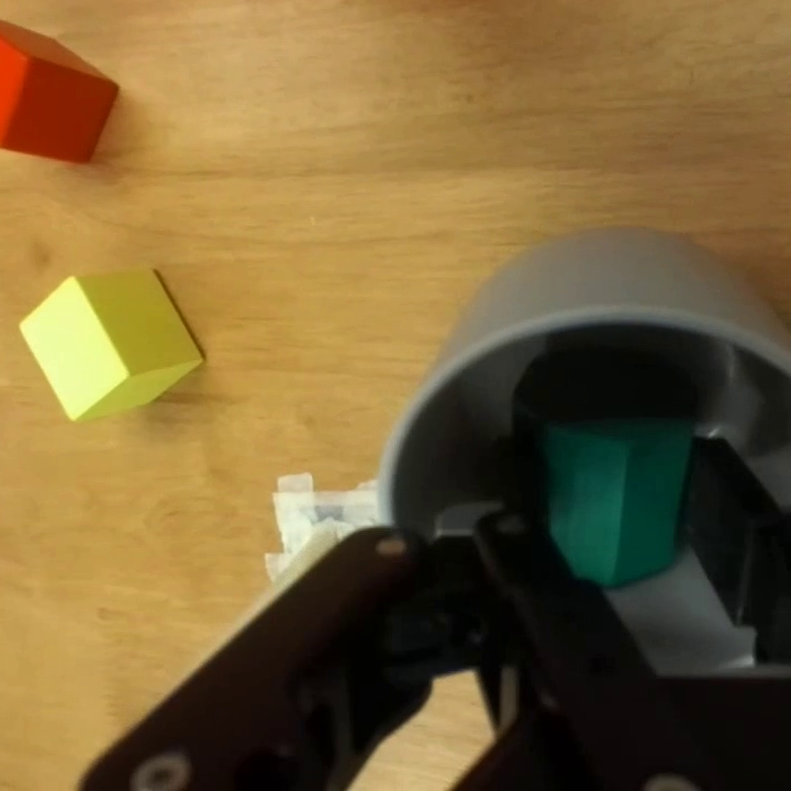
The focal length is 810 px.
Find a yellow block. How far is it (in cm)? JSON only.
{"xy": [111, 346], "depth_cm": 22.8}
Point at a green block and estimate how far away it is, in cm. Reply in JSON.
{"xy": [615, 505], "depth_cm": 15.5}
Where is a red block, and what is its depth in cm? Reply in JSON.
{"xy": [23, 93], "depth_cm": 22.5}
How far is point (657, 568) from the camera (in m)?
0.164
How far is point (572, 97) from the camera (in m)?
0.201
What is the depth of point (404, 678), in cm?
11.9
